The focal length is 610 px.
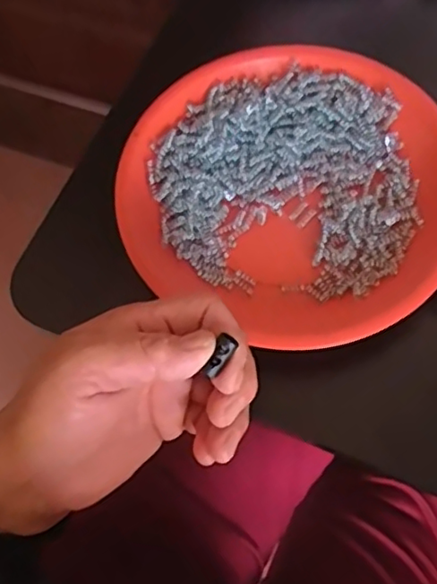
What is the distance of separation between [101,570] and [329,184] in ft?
1.038

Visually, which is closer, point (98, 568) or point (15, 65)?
point (98, 568)

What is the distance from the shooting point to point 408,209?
0.357m

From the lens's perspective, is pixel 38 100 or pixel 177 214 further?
pixel 38 100

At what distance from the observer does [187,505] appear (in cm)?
46.1

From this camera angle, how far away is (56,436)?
0.249 metres

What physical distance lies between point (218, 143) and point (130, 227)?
75 millimetres

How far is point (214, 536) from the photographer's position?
1.499ft

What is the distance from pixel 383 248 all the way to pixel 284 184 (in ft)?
0.236

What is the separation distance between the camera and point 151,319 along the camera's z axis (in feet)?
0.871

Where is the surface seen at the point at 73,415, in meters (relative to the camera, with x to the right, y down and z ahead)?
(-0.058, 0.050, 0.246)

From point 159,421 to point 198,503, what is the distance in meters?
0.193

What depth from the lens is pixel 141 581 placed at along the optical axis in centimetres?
44.3

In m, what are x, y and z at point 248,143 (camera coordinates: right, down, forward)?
(0.018, -0.090, 0.377)

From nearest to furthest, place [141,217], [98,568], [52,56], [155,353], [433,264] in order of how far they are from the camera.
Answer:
[155,353], [433,264], [141,217], [98,568], [52,56]

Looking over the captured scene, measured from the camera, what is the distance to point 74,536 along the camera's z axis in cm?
44.5

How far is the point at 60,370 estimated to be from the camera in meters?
0.243

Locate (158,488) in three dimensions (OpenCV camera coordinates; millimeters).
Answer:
(-45, 149, 460)

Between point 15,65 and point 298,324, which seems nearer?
point 298,324

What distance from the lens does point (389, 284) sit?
0.335m

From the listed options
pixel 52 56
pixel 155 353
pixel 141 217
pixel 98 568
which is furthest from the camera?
pixel 52 56

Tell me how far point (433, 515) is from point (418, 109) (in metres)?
0.348

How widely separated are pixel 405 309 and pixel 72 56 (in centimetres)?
125.3
